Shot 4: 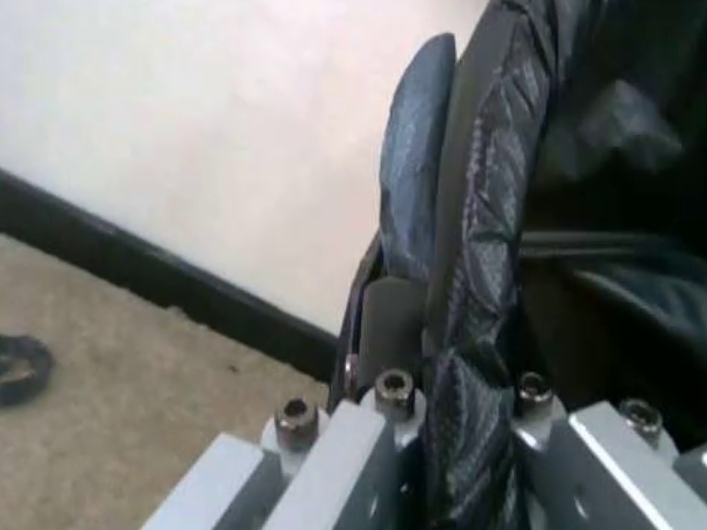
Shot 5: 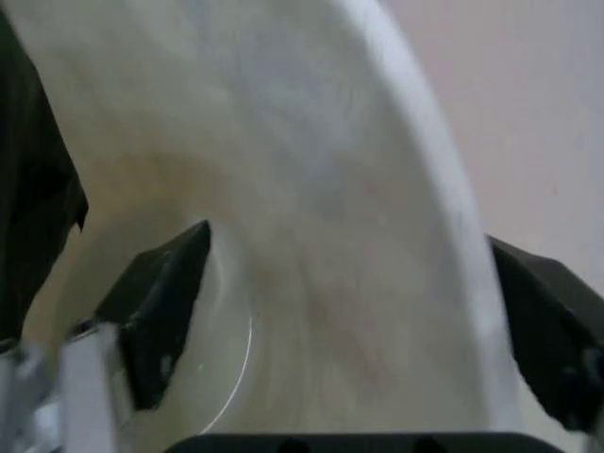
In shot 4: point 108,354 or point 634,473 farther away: Point 108,354
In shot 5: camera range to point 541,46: 22 centimetres
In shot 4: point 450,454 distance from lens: 9 centimetres
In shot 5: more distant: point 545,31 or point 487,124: Point 487,124
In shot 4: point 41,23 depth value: 42 centimetres
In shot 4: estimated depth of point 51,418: 42 centimetres
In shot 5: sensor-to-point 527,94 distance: 23 centimetres
